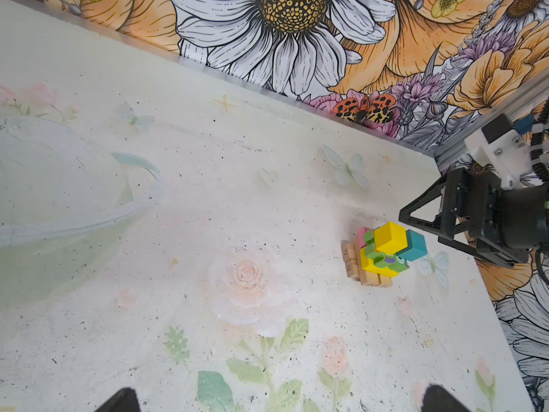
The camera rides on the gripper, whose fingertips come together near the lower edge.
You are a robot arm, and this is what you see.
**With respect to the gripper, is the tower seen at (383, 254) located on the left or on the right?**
Right.

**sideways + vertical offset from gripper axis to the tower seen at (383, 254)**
Right 14.6cm, down 11.4cm.

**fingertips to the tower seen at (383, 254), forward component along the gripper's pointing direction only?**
Approximately 29.5cm.

